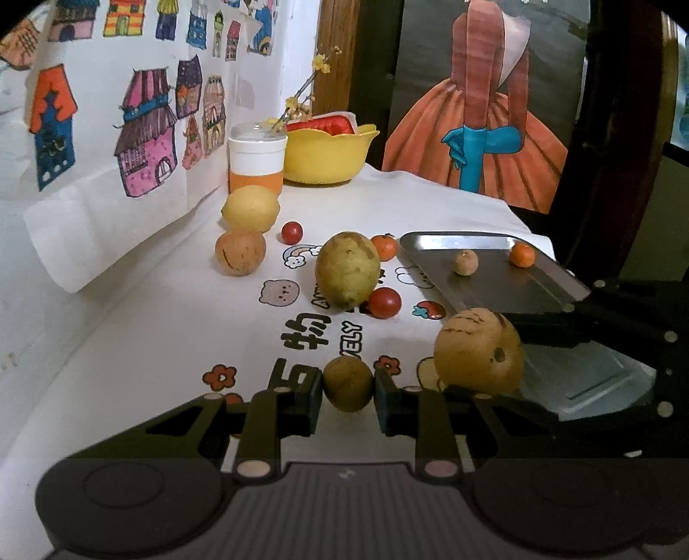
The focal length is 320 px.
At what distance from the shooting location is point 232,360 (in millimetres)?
199

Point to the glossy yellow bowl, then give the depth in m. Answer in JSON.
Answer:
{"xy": [327, 157], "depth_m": 0.461}

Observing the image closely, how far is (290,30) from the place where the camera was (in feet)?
1.583

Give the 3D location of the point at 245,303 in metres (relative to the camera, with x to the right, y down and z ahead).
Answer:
(-0.082, 0.004, 0.248)

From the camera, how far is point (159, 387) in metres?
0.169

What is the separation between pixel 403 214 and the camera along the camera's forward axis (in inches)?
17.82

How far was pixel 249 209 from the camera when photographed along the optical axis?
1.051ft

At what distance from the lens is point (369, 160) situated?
861 millimetres

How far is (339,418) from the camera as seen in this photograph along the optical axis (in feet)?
0.572

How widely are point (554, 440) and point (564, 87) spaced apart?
110.3 cm

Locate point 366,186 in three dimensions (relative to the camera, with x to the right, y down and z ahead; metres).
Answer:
(0.034, -0.201, 0.544)

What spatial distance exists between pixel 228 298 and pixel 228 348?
58 millimetres

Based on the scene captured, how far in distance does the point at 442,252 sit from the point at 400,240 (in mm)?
54

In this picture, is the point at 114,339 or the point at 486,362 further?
the point at 114,339

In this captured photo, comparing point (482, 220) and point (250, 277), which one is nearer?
point (250, 277)

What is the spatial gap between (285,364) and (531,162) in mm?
994

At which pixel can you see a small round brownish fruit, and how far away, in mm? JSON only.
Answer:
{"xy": [348, 384], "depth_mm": 143}

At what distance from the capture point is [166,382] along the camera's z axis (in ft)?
0.569

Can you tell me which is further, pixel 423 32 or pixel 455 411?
pixel 423 32

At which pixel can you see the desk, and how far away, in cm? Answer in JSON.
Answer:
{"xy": [172, 345], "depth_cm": 19.9}
